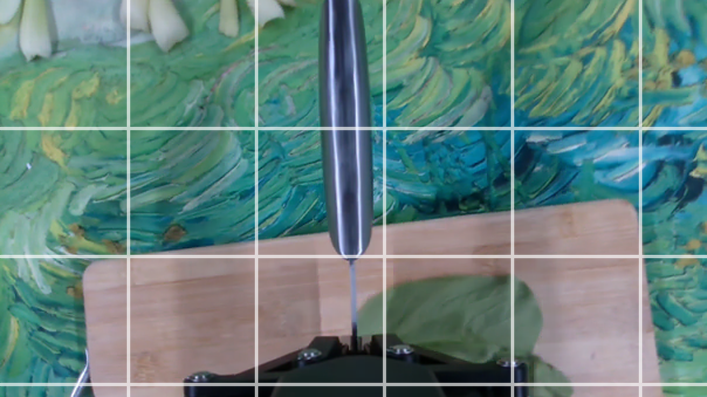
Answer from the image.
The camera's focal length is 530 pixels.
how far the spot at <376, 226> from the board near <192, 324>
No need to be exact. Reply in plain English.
Looks like 12 cm.
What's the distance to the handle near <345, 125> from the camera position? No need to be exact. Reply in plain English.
It's about 14 cm away.
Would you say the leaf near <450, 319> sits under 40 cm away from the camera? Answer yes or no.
yes
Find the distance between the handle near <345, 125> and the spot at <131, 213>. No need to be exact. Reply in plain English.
My estimate is 18 cm.
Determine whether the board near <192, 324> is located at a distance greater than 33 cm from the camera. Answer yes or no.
no
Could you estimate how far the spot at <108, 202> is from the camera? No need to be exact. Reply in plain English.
I'd say 26 cm.
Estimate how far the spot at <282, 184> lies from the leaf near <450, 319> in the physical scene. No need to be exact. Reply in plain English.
Around 12 cm, point to point.
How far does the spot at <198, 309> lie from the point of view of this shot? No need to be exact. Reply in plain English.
Looks like 24 cm.
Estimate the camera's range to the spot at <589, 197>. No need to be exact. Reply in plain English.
Roughly 25 cm.
